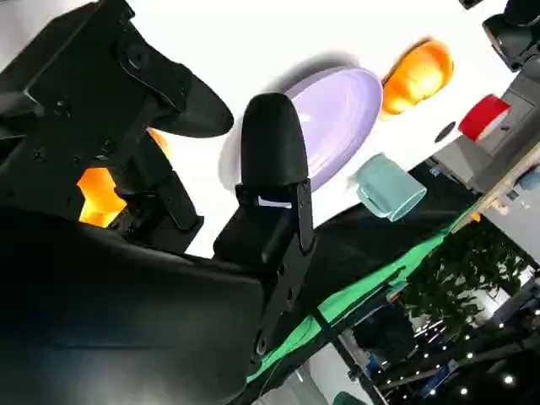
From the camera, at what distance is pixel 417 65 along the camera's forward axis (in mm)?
370

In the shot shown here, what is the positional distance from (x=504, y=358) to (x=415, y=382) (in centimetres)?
110.8

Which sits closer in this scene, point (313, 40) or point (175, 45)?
point (175, 45)

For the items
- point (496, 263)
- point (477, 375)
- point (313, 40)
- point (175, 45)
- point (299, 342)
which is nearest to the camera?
point (175, 45)

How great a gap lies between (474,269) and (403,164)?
141.13 inches

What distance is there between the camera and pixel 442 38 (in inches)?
15.70

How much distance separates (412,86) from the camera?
0.379m

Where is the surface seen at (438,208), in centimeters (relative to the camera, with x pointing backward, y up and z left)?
(-112.2, -1.0, -57.3)

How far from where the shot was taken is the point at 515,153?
5.934 feet

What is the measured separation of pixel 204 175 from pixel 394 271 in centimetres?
100.0

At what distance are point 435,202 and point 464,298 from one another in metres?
3.296

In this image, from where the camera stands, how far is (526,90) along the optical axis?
5.623 feet

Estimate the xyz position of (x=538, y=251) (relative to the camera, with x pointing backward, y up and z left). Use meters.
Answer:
(-2.118, -0.299, -1.738)

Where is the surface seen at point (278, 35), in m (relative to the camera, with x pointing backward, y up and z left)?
(-0.248, 0.129, -0.006)

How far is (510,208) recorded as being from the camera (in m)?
2.116

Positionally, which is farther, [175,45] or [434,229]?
[434,229]

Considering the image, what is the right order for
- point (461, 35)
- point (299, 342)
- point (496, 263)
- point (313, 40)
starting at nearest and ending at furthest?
point (313, 40)
point (461, 35)
point (299, 342)
point (496, 263)

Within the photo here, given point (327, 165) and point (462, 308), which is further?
point (462, 308)

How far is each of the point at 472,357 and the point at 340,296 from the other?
169.98 inches

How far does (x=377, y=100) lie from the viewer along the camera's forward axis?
368mm

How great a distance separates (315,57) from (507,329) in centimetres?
505.0

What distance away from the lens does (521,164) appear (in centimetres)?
172.0

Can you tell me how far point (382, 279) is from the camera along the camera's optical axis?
1153 mm
